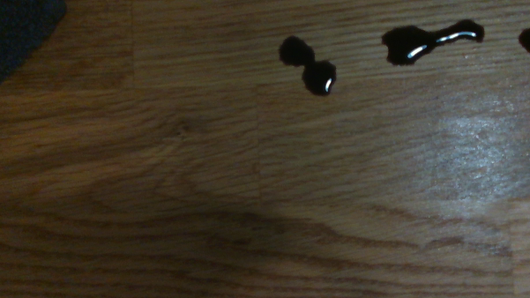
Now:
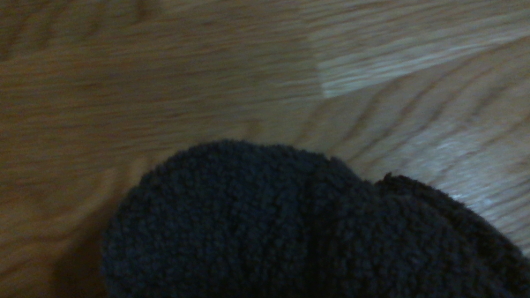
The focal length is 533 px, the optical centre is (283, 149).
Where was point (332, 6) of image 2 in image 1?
out of view
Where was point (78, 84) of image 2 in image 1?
out of view
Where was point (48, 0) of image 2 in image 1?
out of view
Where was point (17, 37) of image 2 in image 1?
out of view
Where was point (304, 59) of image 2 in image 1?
out of view
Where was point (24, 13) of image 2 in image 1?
out of view
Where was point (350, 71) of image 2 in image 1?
out of view
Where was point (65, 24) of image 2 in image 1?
out of view
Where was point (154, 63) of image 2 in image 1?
out of view
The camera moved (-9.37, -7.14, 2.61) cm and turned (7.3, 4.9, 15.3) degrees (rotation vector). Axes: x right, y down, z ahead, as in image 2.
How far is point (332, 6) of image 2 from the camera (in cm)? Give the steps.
In image 1: out of view, so can't triangulate
Depth by eye: about 18.5 cm
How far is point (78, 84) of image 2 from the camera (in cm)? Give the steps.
In image 1: out of view, so can't triangulate
Depth by eye: about 17.5 cm
